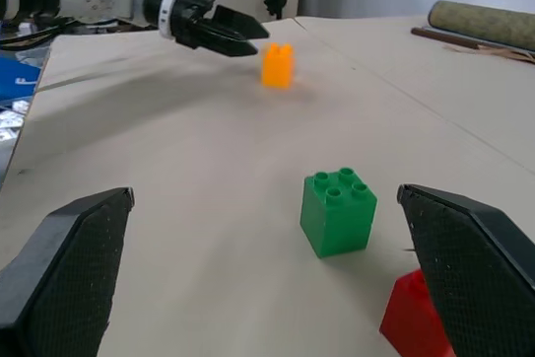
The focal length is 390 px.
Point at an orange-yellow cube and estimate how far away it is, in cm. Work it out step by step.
Position in the image: (278, 70)
Opposite edges: (276, 87), (280, 48)
Size in the image = √((280 − 276)² + (87 − 48)²) = 39 px
Real size ≈ 4.4 cm
Depth = focal length × real size ÷ size in the image = 390 × 4.4 ÷ 39 = 44.0 cm
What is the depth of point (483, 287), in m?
0.069
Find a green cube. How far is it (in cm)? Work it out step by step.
Position in the image: (339, 203)
Opposite edges: (331, 173), (346, 251)
Size in the image = √((346 − 331)² + (251 − 173)²) = 79 px
Real size ≈ 4.7 cm
Depth = focal length × real size ÷ size in the image = 390 × 4.7 ÷ 79 = 23.2 cm
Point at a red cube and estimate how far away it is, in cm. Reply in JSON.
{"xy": [403, 330], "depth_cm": 17.2}
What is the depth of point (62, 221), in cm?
7.4
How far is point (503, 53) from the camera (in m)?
0.571
